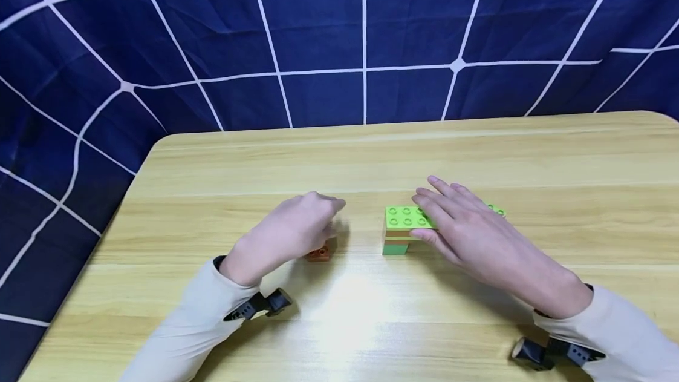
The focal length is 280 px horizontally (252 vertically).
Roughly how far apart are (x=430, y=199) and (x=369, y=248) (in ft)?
0.446

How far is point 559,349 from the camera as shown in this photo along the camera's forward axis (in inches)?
10.31

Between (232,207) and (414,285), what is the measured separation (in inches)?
12.43

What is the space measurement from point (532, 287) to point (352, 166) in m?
0.316

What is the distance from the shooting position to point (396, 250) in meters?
0.387

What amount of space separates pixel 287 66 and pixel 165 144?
0.325 meters

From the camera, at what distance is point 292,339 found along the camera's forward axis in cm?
34.6

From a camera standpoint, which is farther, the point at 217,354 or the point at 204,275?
the point at 217,354

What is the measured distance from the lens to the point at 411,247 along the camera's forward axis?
406mm

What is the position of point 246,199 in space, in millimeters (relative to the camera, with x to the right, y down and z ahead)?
(-159, 16, 475)

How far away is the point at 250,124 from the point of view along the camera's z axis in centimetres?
59.6

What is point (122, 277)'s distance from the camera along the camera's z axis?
0.409m

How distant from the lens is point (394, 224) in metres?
0.329

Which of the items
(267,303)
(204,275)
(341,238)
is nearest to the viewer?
(204,275)

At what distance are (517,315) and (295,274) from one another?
0.287m

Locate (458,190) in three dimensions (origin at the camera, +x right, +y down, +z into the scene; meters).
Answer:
(0.144, -0.001, 0.345)

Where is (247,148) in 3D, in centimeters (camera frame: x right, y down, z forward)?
(-18.2, -9.2, 55.1)

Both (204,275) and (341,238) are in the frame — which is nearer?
(204,275)

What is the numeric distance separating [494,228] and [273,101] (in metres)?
0.463

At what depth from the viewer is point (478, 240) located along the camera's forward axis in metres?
0.276

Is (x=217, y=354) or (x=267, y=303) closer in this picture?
(x=267, y=303)

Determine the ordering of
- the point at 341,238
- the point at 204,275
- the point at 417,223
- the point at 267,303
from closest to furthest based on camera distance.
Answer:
1. the point at 204,275
2. the point at 267,303
3. the point at 417,223
4. the point at 341,238

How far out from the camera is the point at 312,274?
0.397 m
